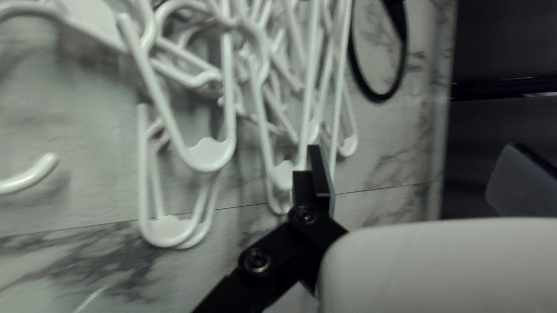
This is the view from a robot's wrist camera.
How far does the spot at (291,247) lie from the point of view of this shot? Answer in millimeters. approximately 98 mm
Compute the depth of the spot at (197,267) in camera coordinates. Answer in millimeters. approximately 218 mm
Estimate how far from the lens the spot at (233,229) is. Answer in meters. approximately 0.242 m
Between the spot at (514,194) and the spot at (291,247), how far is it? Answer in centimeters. approximately 10.3 cm
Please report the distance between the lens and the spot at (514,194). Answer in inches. approximately 5.2 in
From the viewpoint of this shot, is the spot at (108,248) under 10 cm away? nope
